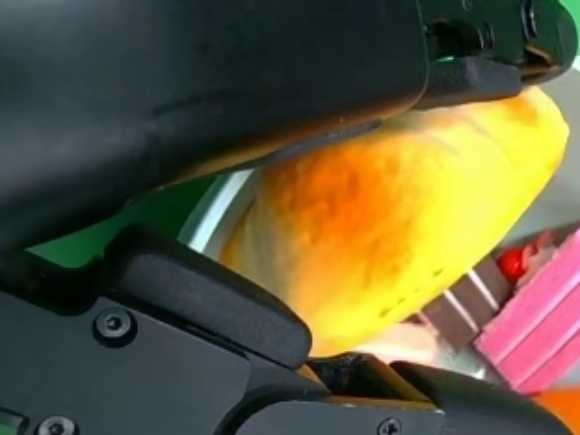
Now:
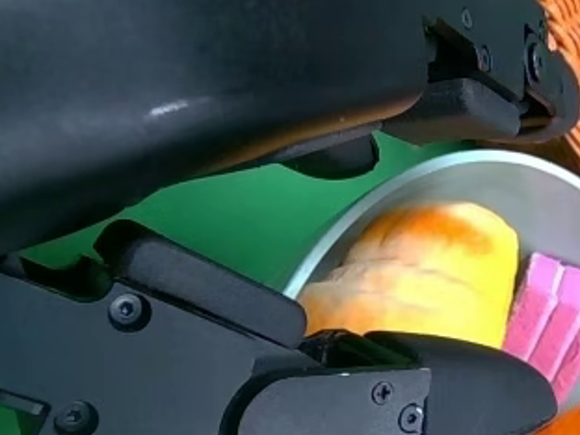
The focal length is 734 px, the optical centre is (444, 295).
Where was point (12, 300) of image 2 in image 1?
on the gripper
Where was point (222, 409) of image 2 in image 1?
on the gripper
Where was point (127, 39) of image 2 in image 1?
on the gripper
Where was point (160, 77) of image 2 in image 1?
on the gripper
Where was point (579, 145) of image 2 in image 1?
out of view
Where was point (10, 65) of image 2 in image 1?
on the gripper
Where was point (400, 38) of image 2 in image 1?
on the gripper
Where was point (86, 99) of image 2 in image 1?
on the gripper
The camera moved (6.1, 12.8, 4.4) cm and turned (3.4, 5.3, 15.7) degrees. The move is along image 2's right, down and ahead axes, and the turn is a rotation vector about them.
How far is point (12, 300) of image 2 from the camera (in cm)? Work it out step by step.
Match in image 1: it moves with the camera, so can't triangulate
Depth by eye ≈ 8.6 cm
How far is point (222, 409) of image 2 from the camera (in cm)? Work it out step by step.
Match in image 1: it moves with the camera, so can't triangulate
Depth by eye ≈ 10.4 cm
